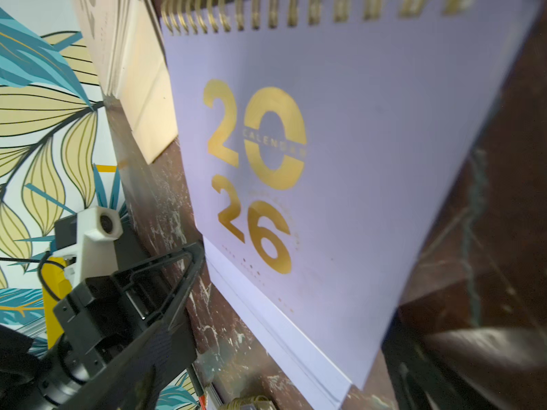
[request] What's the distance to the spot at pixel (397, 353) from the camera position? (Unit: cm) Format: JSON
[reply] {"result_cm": 8.6}
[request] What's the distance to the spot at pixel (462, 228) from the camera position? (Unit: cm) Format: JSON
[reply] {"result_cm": 6.6}
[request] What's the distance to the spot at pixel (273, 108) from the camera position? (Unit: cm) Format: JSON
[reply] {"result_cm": 8.6}
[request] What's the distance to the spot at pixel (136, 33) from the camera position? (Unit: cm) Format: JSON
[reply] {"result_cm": 17.3}
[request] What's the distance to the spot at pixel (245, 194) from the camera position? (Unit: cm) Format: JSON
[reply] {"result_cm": 12.0}
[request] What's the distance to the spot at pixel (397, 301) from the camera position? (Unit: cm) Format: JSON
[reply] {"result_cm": 8.2}
